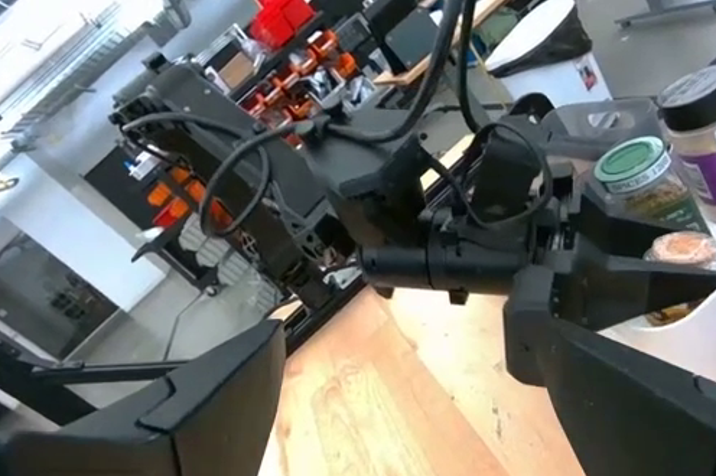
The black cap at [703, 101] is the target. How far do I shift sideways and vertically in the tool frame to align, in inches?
right 8.3 in / up 1.8 in
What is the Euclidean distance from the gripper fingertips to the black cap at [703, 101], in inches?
~12.2 in
